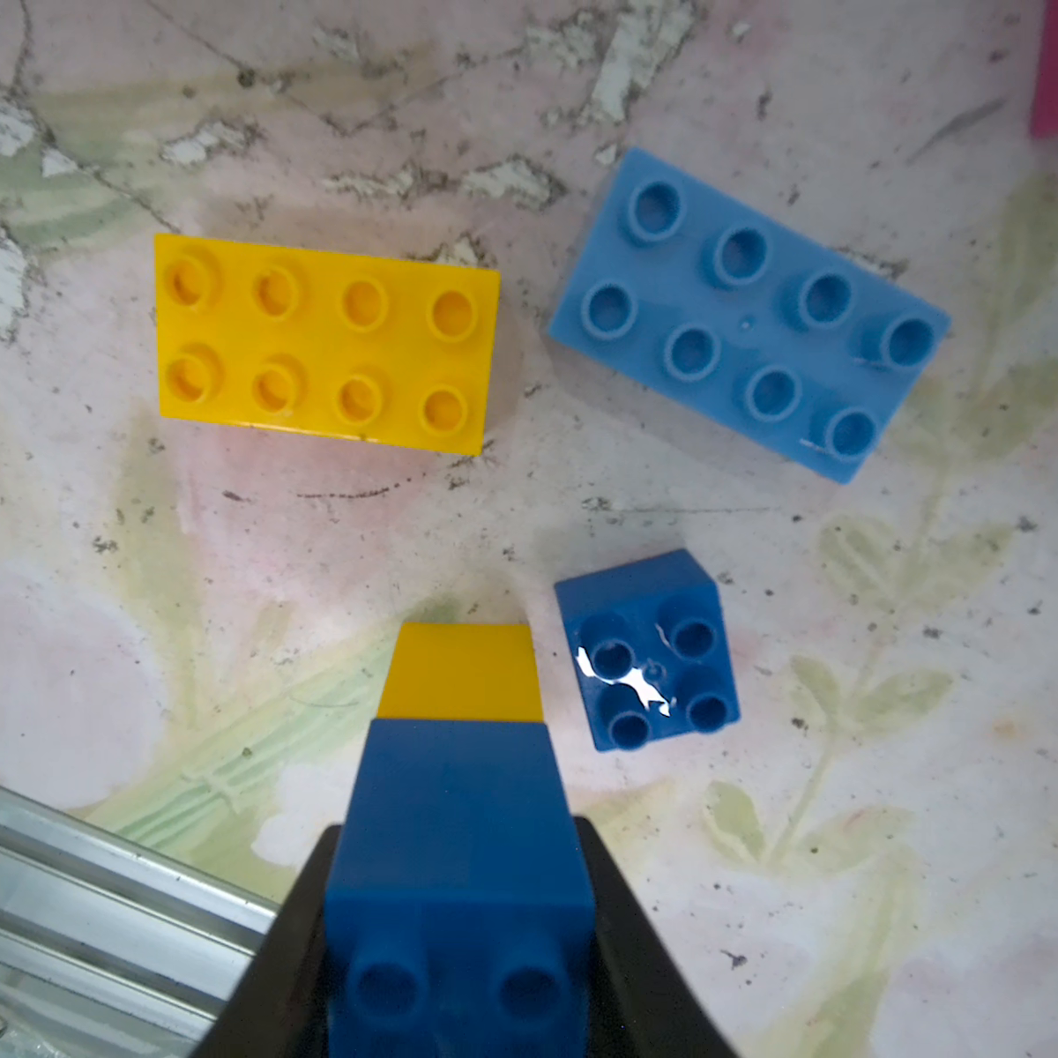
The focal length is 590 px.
1. camera to the dark blue square brick seen at column 458, row 883 distance pls
Round it. Write numbers in words.
three inches
